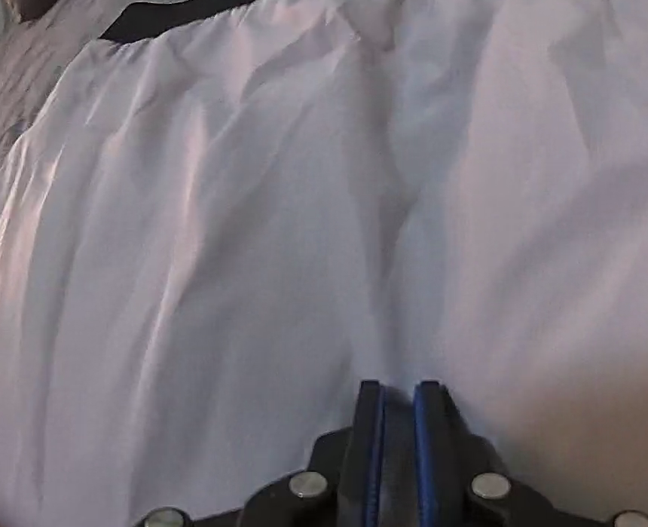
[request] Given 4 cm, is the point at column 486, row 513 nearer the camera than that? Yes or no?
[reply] no
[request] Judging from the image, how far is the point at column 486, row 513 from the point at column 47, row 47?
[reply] 68.0 cm
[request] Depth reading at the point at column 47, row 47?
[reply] 49.7 cm
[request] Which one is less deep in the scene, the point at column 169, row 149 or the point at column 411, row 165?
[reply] the point at column 411, row 165
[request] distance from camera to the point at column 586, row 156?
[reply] 10.9 cm
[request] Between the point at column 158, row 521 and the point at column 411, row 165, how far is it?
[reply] 11.3 cm
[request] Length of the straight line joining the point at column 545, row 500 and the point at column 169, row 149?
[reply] 16.8 cm
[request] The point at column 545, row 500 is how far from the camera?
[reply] 6.7 cm
